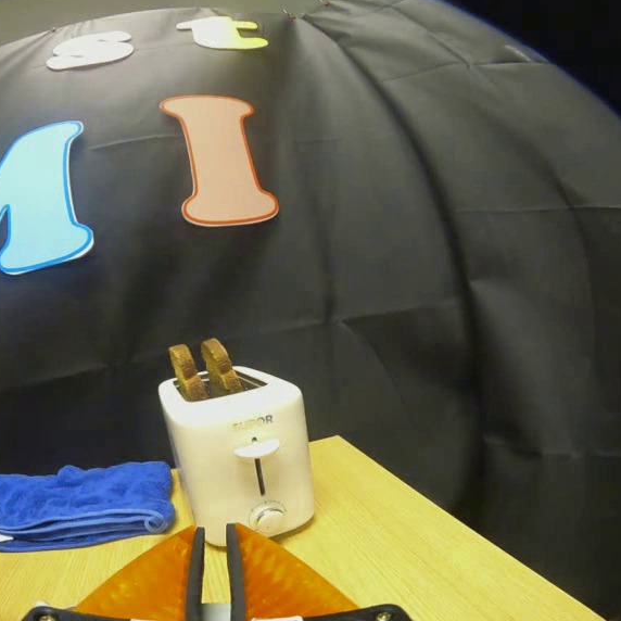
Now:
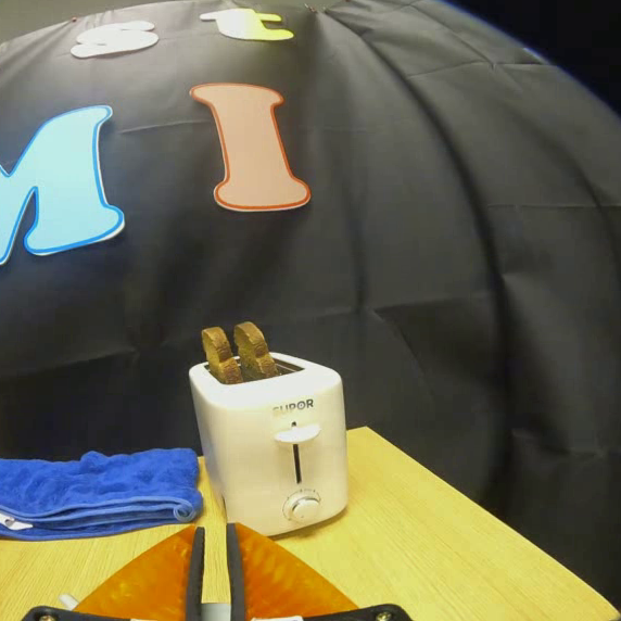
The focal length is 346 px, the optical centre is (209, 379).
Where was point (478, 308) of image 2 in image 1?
[447, 316]
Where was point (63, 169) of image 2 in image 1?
[34, 187]
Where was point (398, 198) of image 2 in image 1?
[367, 208]
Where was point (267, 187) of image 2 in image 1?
[235, 201]
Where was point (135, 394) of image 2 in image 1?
[107, 409]
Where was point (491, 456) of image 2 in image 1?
[464, 461]
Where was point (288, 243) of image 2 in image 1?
[257, 256]
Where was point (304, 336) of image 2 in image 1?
[273, 348]
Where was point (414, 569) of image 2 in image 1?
[380, 577]
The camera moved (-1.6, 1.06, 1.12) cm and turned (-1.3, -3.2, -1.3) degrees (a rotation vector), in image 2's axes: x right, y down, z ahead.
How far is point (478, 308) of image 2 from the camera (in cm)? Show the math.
Same point in image 1: (447, 316)
Lens distortion: too large to triangulate
Depth ≈ 40.5 cm
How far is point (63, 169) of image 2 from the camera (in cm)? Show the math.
Same point in image 1: (34, 187)
Lens distortion: too large to triangulate
Depth ≈ 40.2 cm
